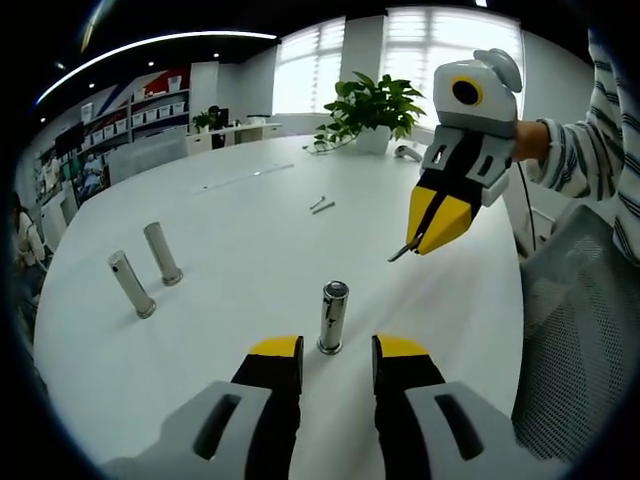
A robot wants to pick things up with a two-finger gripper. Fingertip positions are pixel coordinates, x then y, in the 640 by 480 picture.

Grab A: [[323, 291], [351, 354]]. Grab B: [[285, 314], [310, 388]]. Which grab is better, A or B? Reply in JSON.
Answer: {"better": "A", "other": "misses"}

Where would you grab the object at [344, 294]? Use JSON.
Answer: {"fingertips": [[304, 317], [360, 324]]}

